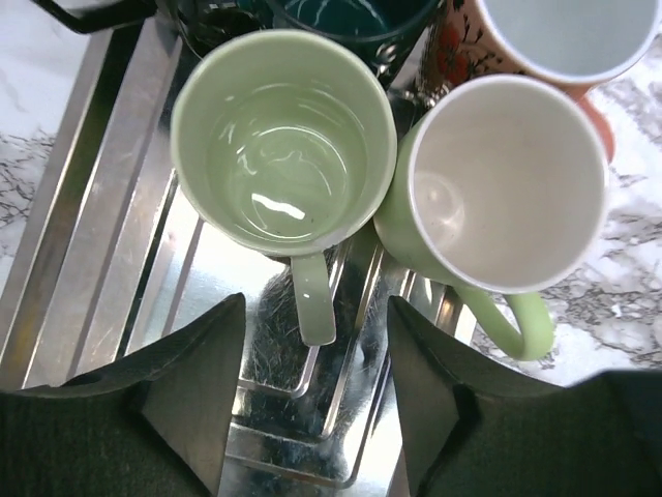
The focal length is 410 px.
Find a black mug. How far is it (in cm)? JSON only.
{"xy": [201, 25], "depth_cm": 18.2}
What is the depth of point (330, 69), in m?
0.167
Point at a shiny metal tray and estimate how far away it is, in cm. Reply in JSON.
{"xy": [118, 264], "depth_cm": 23.2}
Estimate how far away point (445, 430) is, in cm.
7.1
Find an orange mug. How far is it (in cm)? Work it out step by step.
Location: (571, 44)
Edges: (437, 17), (618, 74)
Apparent span = sqrt((618 - 437)^2 + (74 - 17)^2) = 190 px
True span: about 7.6 cm
Depth = focal length * true span / apparent span = 410 * 7.6 / 190 = 16.4 cm
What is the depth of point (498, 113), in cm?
16.1
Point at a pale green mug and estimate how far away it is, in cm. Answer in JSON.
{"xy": [492, 207], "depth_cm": 21.4}
